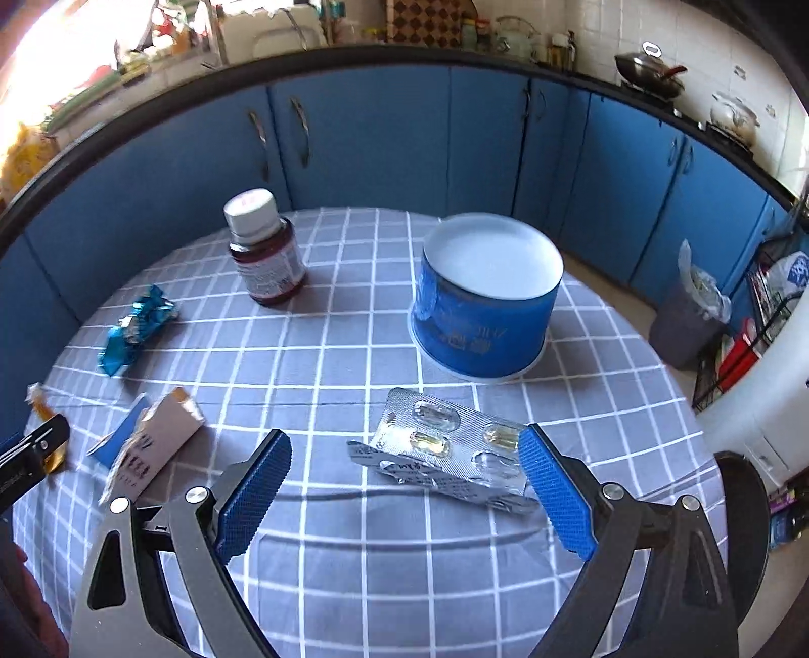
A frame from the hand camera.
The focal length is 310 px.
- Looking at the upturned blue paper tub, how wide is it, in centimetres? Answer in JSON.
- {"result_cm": 6.7}
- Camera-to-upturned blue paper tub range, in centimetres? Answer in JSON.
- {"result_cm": 12.5}
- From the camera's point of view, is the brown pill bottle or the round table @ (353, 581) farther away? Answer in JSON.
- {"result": "brown pill bottle"}
